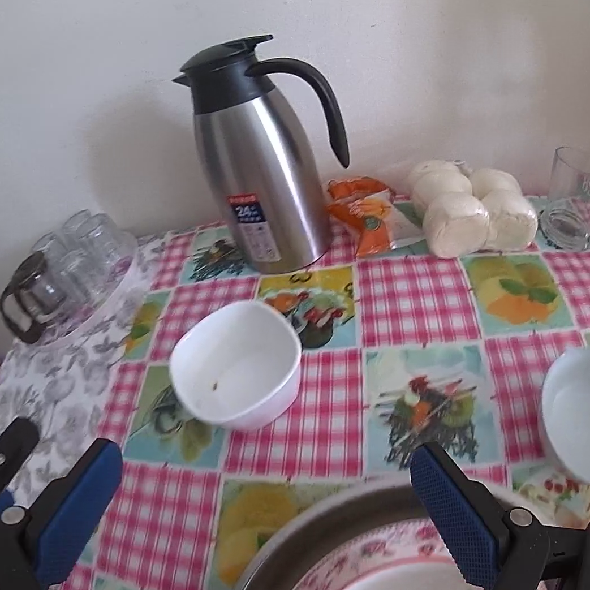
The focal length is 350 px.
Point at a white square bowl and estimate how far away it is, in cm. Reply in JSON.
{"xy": [237, 365], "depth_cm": 35.7}
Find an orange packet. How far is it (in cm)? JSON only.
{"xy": [362, 209], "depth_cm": 38.5}
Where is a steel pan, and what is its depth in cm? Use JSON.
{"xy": [257, 580], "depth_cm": 18.5}
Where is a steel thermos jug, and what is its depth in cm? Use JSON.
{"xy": [266, 167], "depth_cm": 32.5}
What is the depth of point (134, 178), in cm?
52.3
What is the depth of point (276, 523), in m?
0.255
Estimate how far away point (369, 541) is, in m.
0.185
